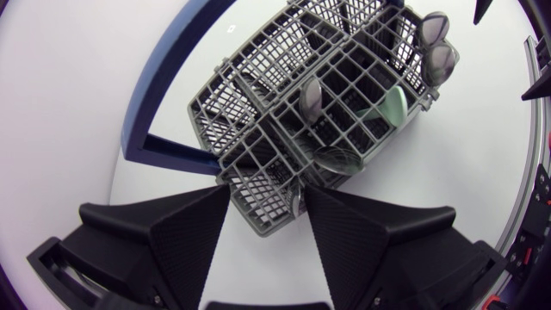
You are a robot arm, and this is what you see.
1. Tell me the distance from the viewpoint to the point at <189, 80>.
14.9 in
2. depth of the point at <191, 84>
14.7 in
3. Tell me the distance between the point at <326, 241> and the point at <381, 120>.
3.4 in
